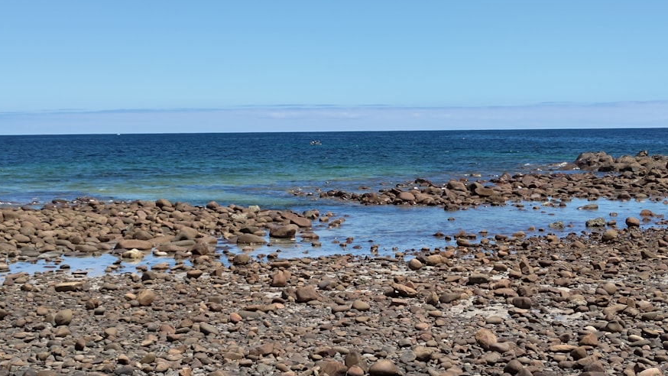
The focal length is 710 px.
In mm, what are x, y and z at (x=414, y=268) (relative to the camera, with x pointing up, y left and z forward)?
(-1453, -1453, 12717)

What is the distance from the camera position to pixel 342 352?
7755 mm

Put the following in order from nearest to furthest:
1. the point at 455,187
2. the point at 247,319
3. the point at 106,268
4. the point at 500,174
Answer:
the point at 247,319 < the point at 106,268 < the point at 455,187 < the point at 500,174

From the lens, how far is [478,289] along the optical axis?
35.3ft

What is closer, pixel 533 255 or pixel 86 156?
pixel 533 255

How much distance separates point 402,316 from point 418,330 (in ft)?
2.23

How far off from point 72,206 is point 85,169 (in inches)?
978

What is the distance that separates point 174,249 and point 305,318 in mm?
6578

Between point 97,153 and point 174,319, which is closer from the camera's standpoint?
point 174,319

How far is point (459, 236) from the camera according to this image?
16.7 m

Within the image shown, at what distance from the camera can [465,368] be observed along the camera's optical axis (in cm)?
723

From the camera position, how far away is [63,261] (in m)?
14.1

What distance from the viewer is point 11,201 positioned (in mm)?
26910

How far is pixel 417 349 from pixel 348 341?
0.94 m

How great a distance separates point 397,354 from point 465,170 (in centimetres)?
3698

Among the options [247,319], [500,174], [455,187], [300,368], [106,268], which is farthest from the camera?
[500,174]

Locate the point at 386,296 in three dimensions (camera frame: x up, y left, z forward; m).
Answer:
(-1.60, -0.78, 10.47)

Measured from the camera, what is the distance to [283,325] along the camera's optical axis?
902 cm

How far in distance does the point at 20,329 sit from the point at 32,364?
5.07 feet

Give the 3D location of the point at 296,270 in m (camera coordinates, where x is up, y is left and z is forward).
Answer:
(-1.49, 0.67, 12.69)

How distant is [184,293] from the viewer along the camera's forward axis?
35.6ft

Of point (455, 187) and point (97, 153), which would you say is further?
point (97, 153)

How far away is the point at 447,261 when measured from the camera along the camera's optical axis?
13144 mm
